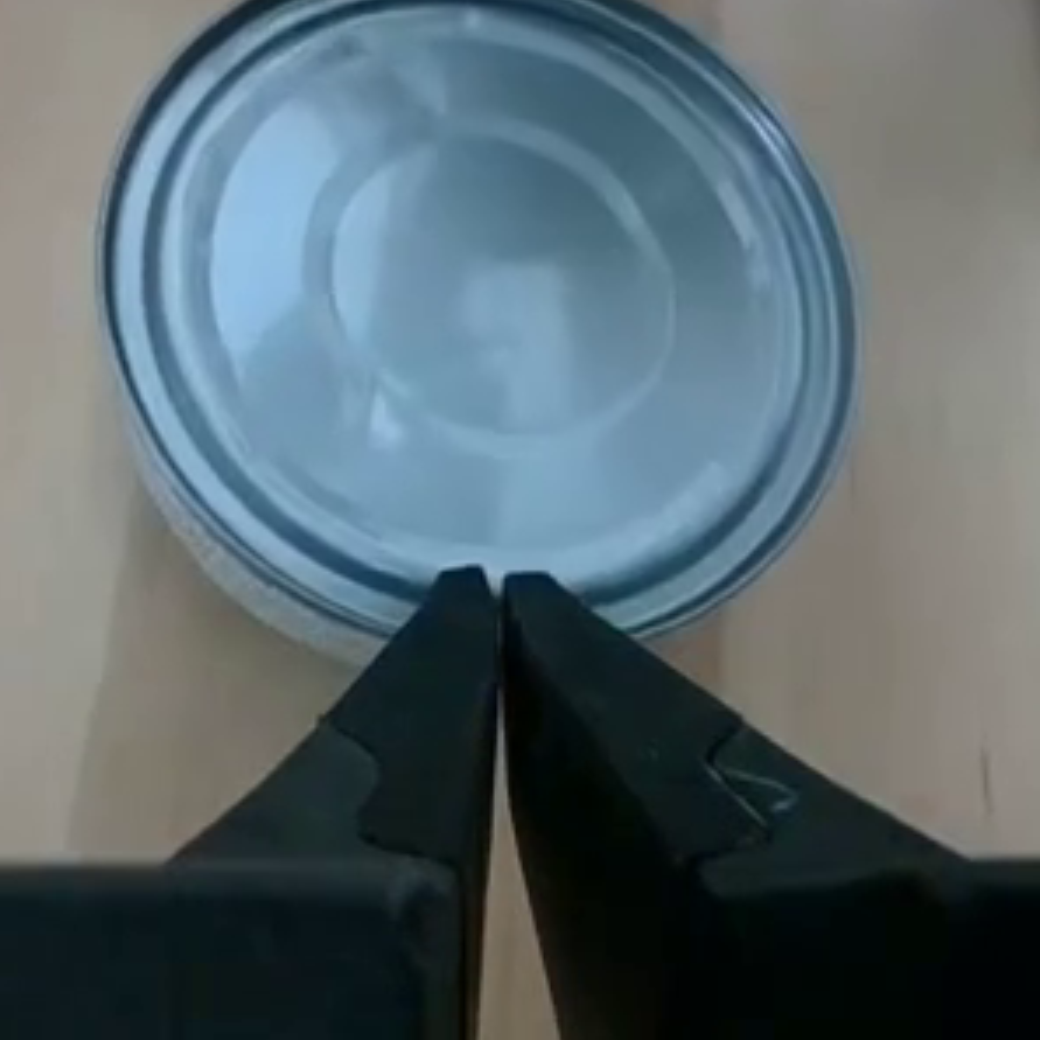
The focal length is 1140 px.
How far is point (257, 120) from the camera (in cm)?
11.9
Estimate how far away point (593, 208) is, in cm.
12.5
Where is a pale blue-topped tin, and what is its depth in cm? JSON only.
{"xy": [477, 292], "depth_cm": 11.9}
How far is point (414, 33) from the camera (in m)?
0.125
